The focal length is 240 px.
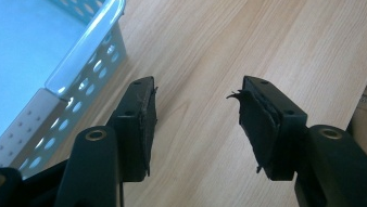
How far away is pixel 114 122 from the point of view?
0.078 meters

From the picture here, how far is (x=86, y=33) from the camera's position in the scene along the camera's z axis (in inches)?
4.34

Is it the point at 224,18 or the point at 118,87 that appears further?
the point at 224,18

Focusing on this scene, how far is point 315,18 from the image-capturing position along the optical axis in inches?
8.49

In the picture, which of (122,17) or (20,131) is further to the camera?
(122,17)

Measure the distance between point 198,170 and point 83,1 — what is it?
0.146 meters

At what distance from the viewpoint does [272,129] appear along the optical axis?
8.2 centimetres

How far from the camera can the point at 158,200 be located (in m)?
0.174

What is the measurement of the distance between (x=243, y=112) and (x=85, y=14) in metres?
0.140

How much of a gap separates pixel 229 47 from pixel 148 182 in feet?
0.425

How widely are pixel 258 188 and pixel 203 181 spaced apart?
0.141ft

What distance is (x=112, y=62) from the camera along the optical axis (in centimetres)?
17.2

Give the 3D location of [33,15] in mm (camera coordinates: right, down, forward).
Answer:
(-125, -74, 193)

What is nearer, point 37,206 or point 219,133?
point 37,206

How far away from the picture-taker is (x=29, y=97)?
18.0cm

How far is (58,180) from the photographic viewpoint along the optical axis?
7.0 centimetres

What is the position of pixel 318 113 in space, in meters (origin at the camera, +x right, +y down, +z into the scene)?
(0.113, 0.008, 0.197)
